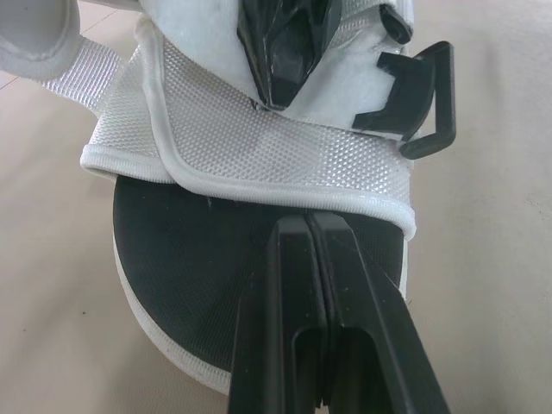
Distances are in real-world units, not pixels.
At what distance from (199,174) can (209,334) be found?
0.159ft

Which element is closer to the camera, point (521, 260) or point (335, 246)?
point (335, 246)

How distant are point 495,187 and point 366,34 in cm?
9.4

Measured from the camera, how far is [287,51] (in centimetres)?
9.1

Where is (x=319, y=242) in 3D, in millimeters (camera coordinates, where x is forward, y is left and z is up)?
(70, -9, -7)

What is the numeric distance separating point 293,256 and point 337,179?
4.3 centimetres

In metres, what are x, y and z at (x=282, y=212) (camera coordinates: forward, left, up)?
(0.104, -0.001, -0.002)

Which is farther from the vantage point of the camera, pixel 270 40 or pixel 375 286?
pixel 270 40

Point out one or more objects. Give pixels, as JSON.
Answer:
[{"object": "white mesh strap", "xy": [260, 142]}]

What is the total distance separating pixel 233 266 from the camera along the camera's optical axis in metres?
0.098

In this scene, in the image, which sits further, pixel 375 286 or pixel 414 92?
pixel 414 92

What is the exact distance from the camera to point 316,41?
9.0 centimetres

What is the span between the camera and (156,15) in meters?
0.087

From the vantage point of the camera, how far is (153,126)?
0.110 metres

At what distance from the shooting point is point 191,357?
0.291 ft

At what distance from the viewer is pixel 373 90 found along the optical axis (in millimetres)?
108

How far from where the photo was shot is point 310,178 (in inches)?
4.03

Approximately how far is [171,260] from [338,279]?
0.058m
